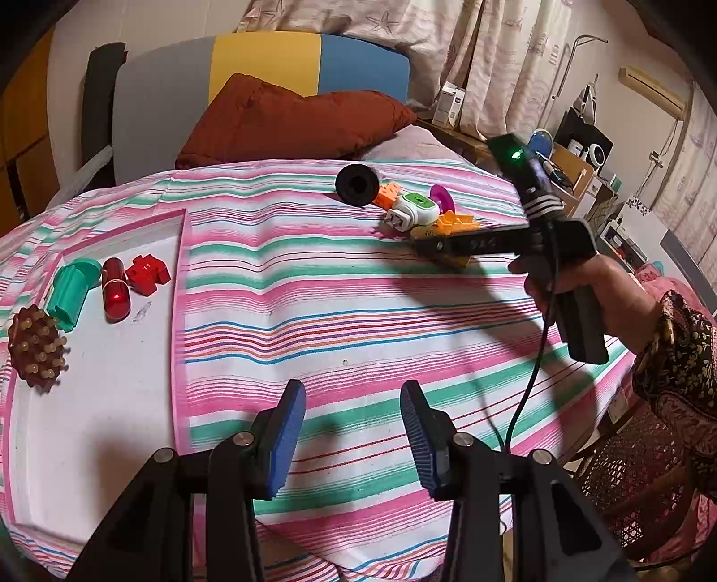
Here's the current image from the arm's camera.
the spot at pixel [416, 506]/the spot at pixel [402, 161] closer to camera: The spot at pixel [416, 506].
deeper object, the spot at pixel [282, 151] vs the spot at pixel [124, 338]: The spot at pixel [282, 151].
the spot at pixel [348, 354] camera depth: 0.194m.
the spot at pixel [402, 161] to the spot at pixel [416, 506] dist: 0.613m.
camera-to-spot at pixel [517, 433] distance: 0.173m.
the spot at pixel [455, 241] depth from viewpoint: 0.210m.
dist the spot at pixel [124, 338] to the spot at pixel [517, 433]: 0.318m.
